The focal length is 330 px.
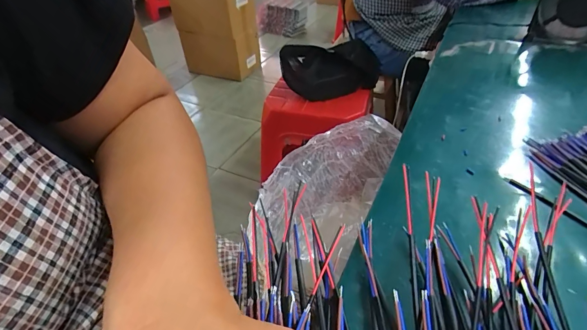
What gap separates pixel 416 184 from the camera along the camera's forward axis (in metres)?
0.32

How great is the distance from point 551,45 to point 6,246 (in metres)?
0.76

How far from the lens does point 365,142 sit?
0.61m

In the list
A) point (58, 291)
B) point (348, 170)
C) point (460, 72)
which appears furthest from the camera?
point (348, 170)

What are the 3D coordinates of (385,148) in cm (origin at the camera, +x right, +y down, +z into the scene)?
(16.9, -3.0, 60.2)

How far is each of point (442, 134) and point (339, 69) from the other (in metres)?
0.54

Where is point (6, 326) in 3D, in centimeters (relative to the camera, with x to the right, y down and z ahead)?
(-12.8, 7.2, 14.5)

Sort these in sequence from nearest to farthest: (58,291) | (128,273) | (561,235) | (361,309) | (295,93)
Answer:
1. (128,273)
2. (58,291)
3. (361,309)
4. (561,235)
5. (295,93)

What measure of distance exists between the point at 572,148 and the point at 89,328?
461 mm

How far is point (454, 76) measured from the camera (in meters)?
0.48

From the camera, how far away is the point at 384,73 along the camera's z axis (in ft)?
3.51

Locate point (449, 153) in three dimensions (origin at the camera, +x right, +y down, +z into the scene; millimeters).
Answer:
(170, -13, 356)

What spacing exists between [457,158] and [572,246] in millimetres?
124

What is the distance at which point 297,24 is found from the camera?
2528 mm

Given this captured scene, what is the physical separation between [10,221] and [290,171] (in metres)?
0.51

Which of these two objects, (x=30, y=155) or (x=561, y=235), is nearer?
(x=30, y=155)

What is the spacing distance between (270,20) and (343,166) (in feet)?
7.39

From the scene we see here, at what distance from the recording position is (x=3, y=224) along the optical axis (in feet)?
0.47

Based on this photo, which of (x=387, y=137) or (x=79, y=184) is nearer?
(x=79, y=184)

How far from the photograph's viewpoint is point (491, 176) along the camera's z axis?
0.33 m

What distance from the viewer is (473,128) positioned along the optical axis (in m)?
0.40

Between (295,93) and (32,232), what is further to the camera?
(295,93)

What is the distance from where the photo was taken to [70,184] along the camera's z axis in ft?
0.62
